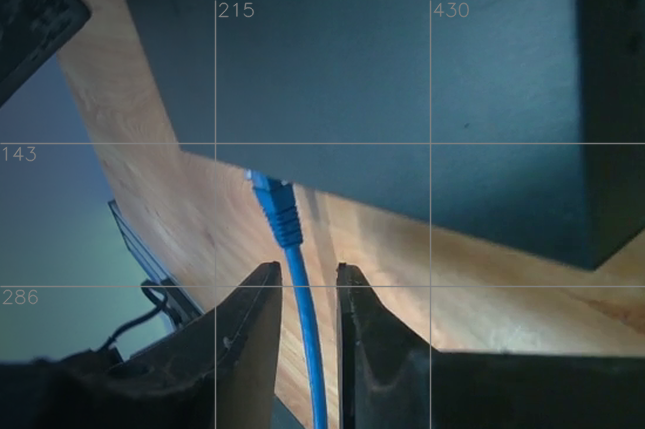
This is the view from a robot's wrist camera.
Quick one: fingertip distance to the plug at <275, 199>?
2.8 centimetres
